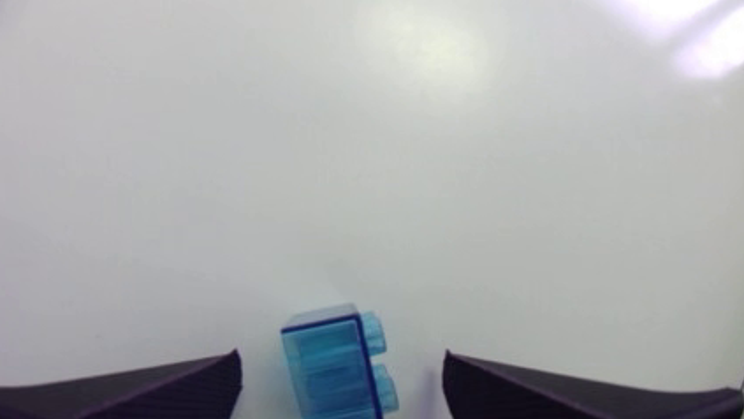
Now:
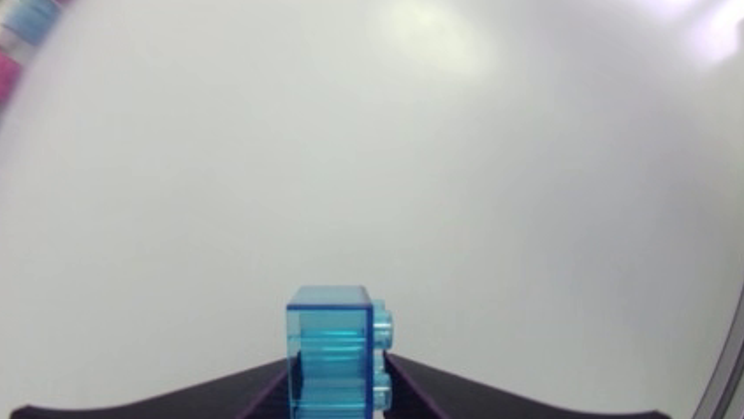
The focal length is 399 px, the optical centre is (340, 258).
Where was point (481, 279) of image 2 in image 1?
[472, 306]
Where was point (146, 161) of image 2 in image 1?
[60, 138]
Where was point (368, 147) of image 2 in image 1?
[328, 123]
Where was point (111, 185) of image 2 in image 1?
[22, 167]
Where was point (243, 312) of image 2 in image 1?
[155, 335]
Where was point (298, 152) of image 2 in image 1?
[236, 127]
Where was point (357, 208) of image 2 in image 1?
[309, 204]
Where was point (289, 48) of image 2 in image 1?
[240, 3]
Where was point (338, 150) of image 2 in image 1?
[289, 126]
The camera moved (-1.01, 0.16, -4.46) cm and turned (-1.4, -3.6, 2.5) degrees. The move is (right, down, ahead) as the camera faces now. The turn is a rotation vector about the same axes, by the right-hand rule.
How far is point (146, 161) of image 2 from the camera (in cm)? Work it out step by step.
In image 1: (60, 138)
Lens distortion: too large to triangulate
Depth ~ 17.4 cm
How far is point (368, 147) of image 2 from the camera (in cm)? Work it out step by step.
In image 1: (328, 123)
Lens distortion: small
Corrected for the turn = (328, 123) rotated by (1.4, 3.6, -2.5) degrees = (347, 112)
Parallax in y = 112 - 147 = -35 px
Pixels from centre = 112 - 258 = -146 px
Depth = (focal length * move down - pixels from centre * move ahead) / parallax = (399 * 0.16 - (-146) * (-4.46)) / (-35) = (63.84 - 651.16) / (-35) = -587.32 / (-35) = 16.8 cm
